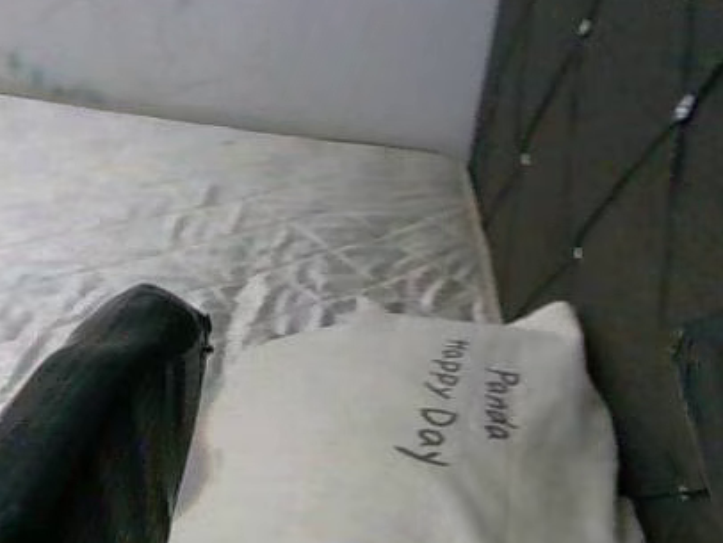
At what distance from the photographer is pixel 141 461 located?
78 millimetres

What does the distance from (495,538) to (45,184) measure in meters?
0.891

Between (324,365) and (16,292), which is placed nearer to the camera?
(324,365)

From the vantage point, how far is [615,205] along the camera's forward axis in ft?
1.843

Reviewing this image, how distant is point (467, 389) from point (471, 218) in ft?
2.096

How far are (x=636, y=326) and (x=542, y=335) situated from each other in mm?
89

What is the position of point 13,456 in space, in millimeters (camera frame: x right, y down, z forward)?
(-29, 16, 61)

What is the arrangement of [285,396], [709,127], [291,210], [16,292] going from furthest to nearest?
[291,210]
[16,292]
[285,396]
[709,127]

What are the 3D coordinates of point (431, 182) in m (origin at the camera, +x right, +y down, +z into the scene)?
(0.119, -0.148, 1.205)

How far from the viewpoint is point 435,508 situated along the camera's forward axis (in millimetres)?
385

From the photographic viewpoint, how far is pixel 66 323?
775mm

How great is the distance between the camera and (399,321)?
59.9 cm

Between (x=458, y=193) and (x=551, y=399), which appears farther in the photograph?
(x=458, y=193)

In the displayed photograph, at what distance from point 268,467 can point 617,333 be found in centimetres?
27.2

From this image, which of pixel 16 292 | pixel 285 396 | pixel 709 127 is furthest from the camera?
pixel 16 292

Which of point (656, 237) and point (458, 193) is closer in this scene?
point (656, 237)

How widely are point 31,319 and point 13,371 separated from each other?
8.5cm

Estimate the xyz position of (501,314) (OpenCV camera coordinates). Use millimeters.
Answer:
(172, 53, 876)

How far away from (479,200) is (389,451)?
75.7 cm

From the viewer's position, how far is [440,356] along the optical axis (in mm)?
532

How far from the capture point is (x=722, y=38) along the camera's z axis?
435 mm

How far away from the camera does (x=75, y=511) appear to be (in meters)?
0.063

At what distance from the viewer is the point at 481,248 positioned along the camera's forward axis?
3.351 ft
